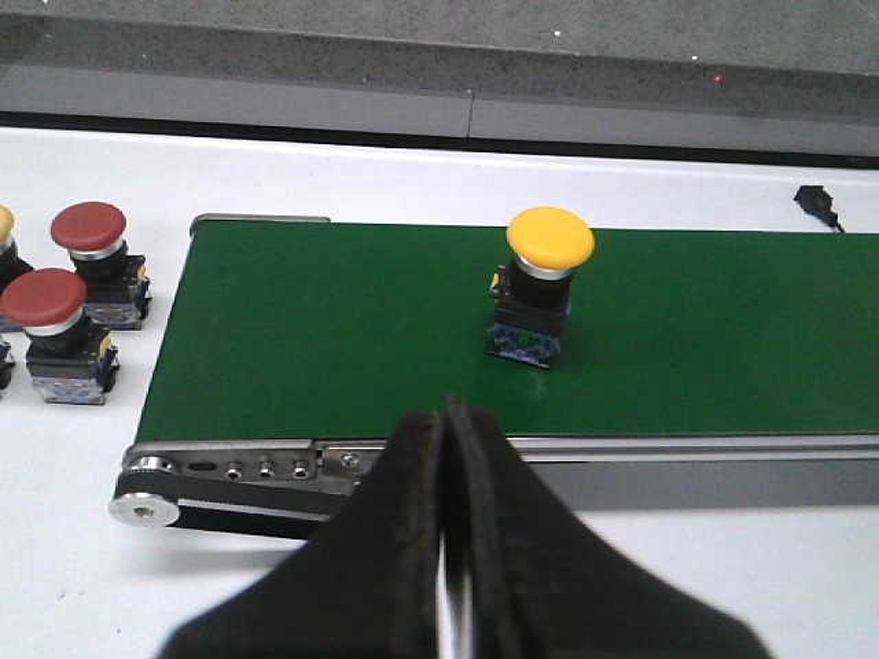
Query: If this image had been mistakenly mirrored left-to-right, on which side of the red button at (89,225) would the yellow button at (551,236) appear, right or left?
Result: left
Query: To put a marker next to the yellow button at (551,236) on the side farthest from the red button at (89,225), should it go on the right or left of the yellow button at (551,236) in the photo?
Result: right
